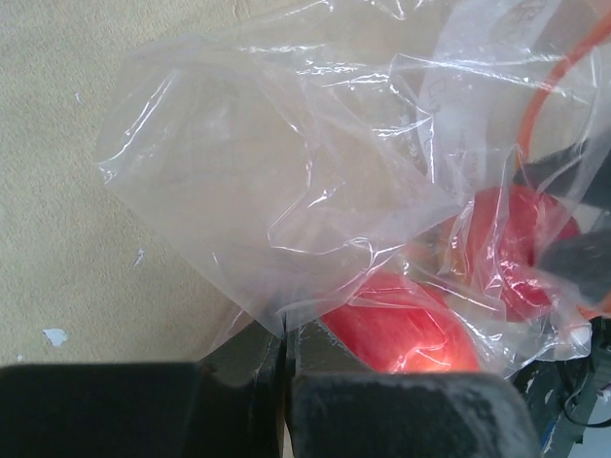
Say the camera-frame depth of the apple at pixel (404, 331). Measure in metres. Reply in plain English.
The apple at pixel (404, 331) is at a depth of 0.15 m.
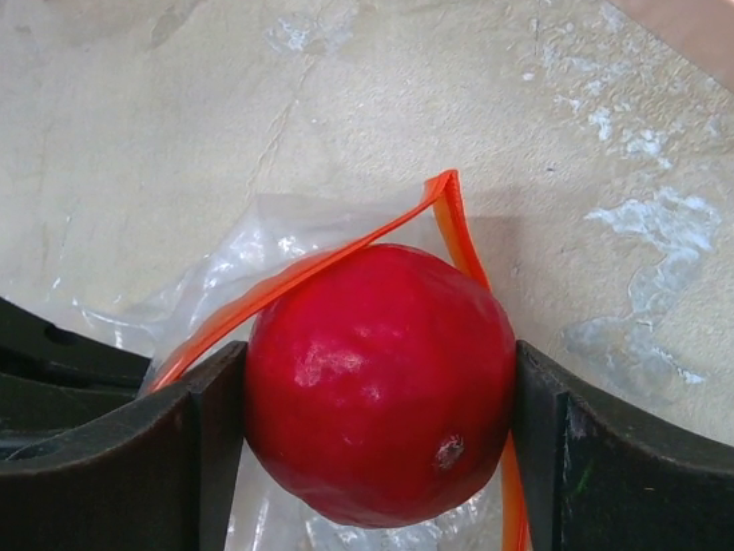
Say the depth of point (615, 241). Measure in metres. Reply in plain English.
Point (615, 241) is at a depth of 0.15 m.
